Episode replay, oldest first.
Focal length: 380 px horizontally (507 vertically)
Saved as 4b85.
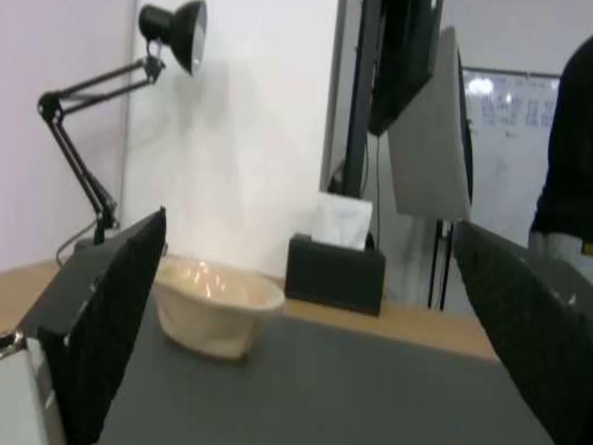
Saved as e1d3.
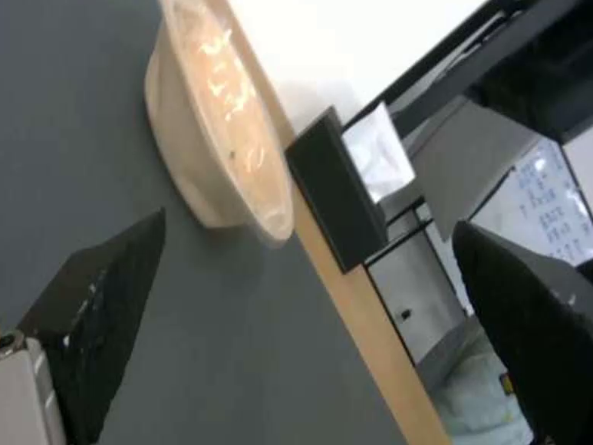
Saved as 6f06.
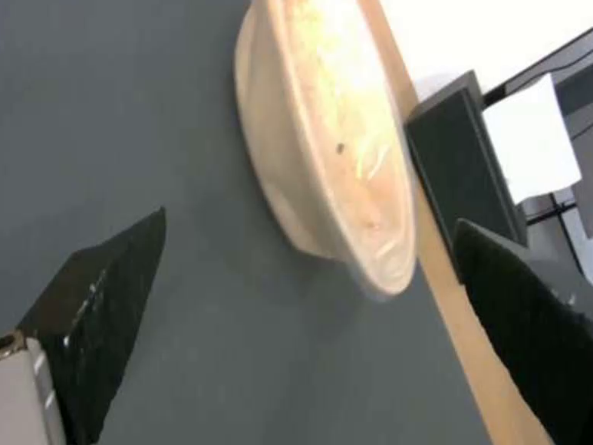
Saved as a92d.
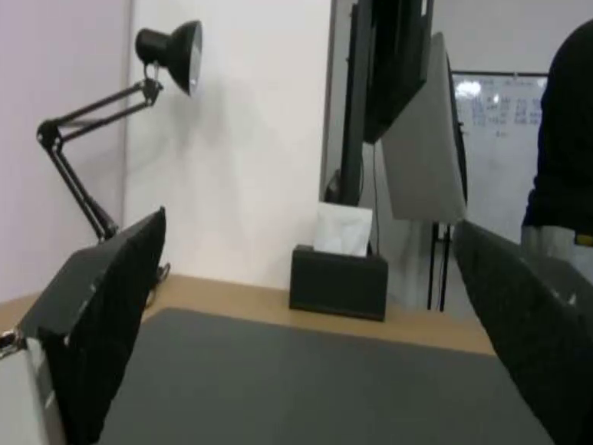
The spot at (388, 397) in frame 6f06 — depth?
32.0 cm.
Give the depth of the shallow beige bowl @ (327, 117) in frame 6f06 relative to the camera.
30.1 cm.
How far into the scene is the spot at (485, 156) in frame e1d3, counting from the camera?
171.8 cm.
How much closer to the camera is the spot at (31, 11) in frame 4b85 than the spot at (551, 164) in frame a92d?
33.0 cm.
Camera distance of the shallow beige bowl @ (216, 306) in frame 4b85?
42.6 cm.
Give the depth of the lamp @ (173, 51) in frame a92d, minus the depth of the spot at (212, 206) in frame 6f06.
57.4 cm.
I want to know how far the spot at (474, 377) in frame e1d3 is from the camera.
125.6 cm.
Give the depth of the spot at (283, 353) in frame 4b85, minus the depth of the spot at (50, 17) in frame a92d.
-45.9 cm.
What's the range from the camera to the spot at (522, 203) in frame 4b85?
268.8 cm.
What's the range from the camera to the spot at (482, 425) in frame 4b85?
42.9 cm.
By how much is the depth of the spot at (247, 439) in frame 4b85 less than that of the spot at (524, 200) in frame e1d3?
221.7 cm.
